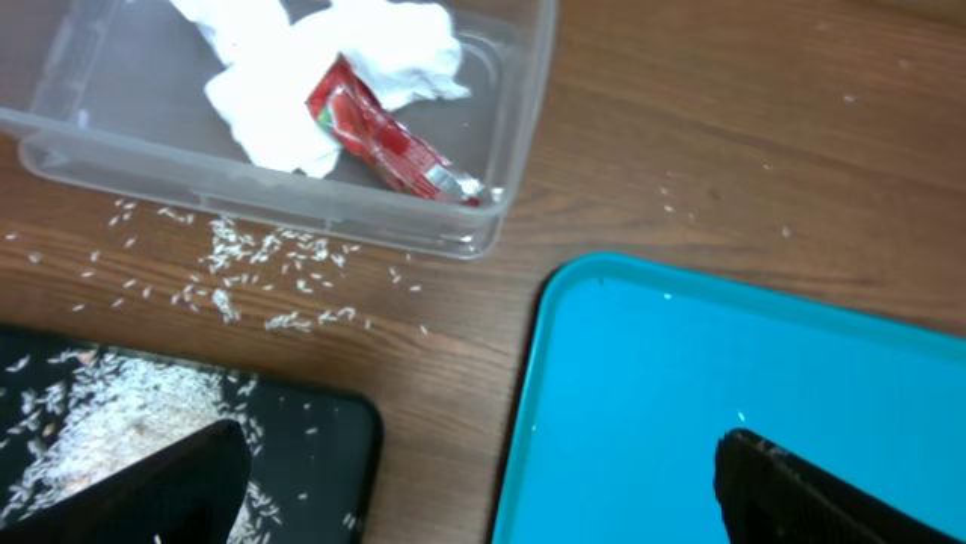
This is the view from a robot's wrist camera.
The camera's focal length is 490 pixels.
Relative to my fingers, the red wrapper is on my left.
